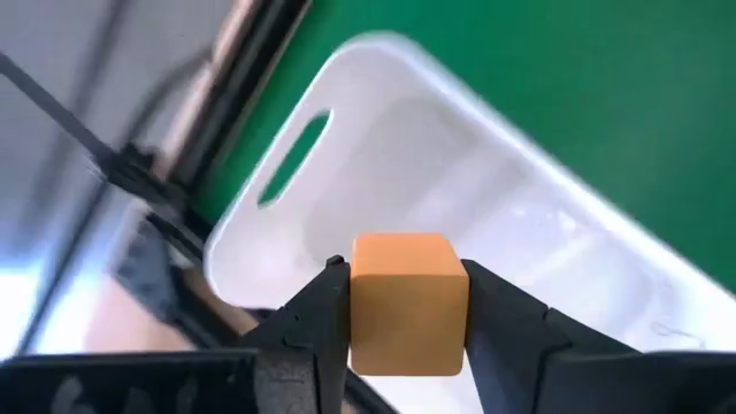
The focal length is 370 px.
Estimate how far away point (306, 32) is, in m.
0.227
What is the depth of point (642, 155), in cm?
18.8
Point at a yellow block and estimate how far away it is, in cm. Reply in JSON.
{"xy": [409, 283], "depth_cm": 9.1}
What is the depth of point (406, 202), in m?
0.221
